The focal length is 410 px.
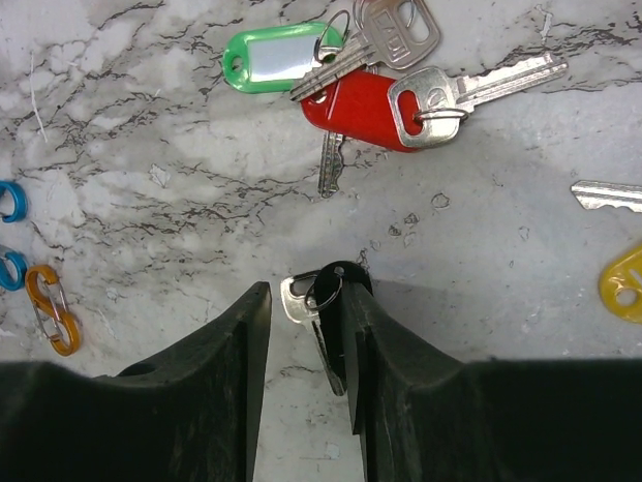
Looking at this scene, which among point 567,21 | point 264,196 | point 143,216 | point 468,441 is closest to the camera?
point 468,441

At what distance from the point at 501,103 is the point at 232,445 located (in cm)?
12.2

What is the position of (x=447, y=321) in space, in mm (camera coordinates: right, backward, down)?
(45, -145, 29)

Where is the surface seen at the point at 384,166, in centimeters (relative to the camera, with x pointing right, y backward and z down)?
(2.2, -14.4, -2.7)

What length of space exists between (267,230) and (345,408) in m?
0.080

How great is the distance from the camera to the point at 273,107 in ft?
0.509

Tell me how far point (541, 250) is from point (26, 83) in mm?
243

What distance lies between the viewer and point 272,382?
177 mm

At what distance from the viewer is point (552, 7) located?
118 mm

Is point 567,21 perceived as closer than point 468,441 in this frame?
No

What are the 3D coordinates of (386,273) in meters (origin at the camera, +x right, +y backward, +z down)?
(0.024, -0.150, 0.012)

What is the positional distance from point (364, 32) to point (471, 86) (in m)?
0.040

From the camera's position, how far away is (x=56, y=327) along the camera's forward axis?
22.2 cm

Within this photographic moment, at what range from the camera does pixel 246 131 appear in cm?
16.1

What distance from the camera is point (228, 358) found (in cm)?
8.5

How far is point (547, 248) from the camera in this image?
130 millimetres

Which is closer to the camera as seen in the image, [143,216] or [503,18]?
[503,18]

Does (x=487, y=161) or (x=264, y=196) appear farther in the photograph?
(x=264, y=196)

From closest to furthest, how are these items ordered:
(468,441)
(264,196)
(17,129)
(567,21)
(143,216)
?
1. (468,441)
2. (567,21)
3. (264,196)
4. (143,216)
5. (17,129)

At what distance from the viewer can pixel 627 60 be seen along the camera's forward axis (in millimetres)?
114

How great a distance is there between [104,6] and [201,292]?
13.1 cm

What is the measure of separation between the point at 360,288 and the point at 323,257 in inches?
1.02

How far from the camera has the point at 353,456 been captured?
0.169 m
